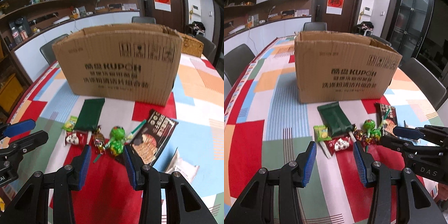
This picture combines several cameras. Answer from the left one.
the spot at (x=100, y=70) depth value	18 cm
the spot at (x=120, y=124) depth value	20 cm
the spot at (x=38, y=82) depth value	37 cm
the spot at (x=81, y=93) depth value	26 cm
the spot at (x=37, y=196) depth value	4 cm
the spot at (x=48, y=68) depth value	44 cm
